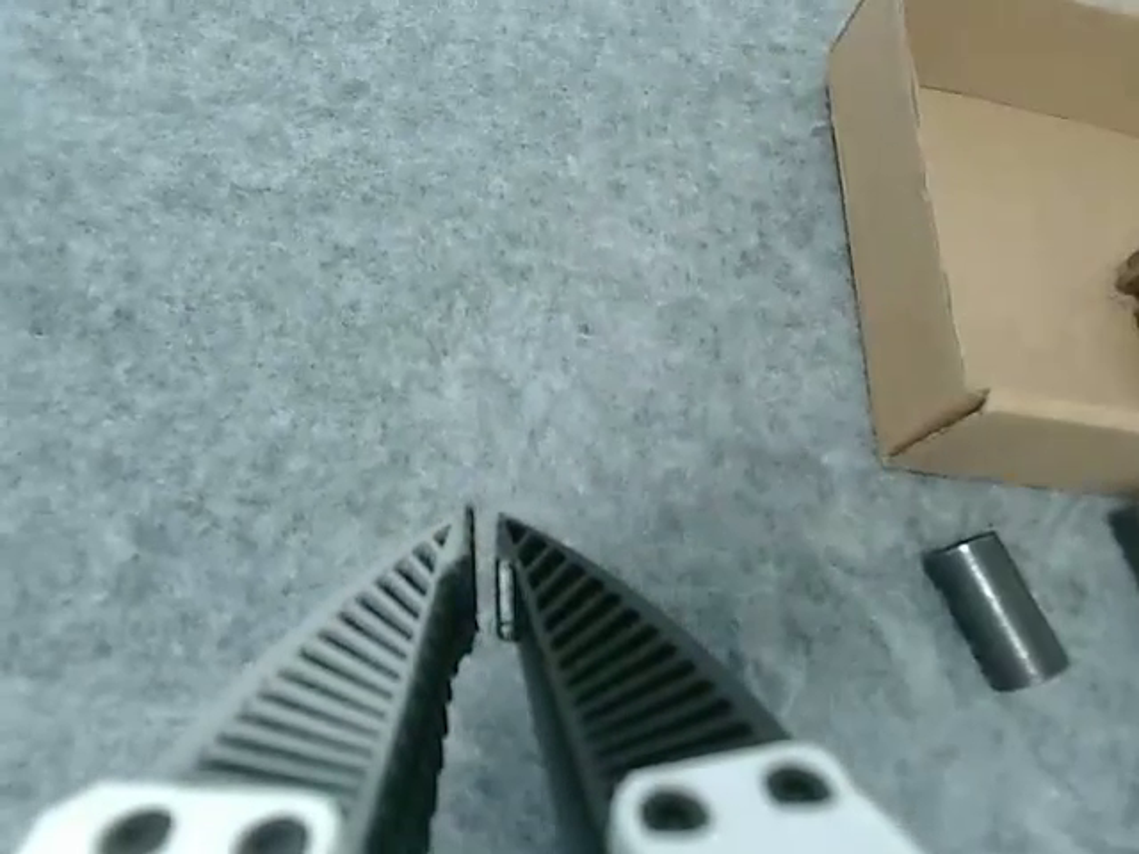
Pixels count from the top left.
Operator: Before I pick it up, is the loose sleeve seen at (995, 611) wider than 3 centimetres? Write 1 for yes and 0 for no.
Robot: 0
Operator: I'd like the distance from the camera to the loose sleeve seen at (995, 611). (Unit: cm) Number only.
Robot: 18.1
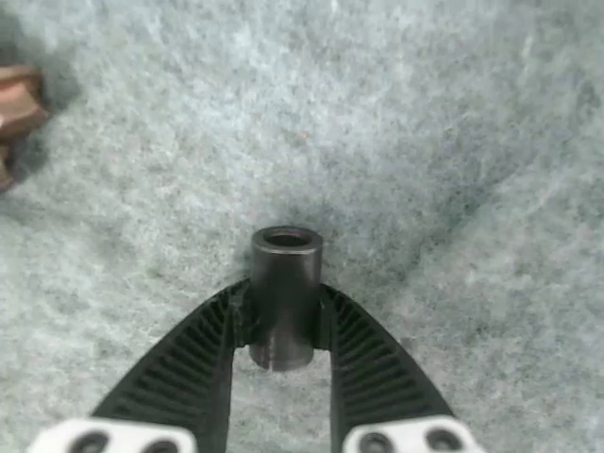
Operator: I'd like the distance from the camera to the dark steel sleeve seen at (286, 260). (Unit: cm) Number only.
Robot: 10.1
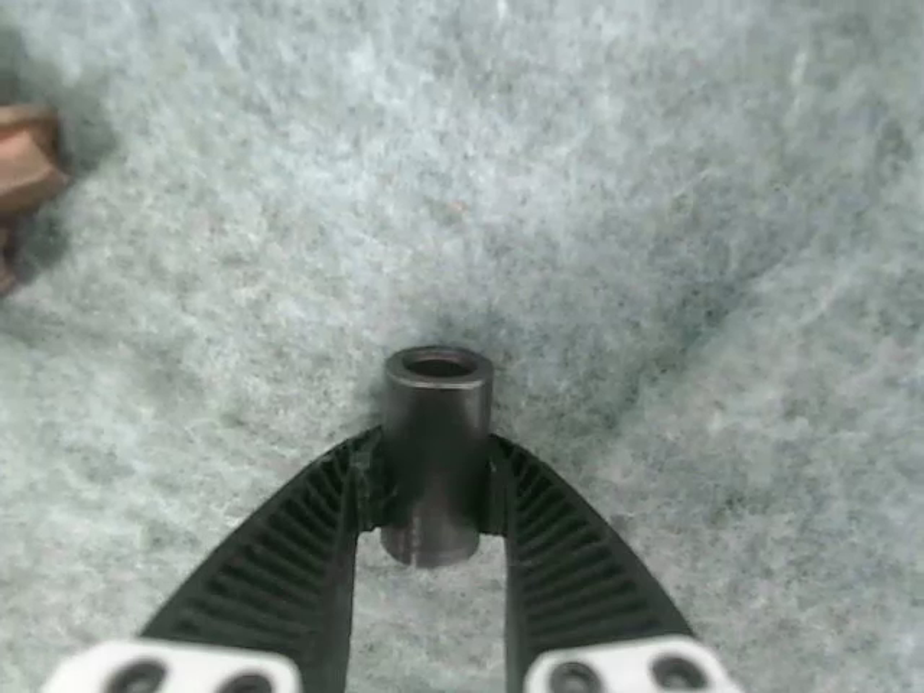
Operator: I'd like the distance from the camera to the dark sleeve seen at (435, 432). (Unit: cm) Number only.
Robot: 10.3
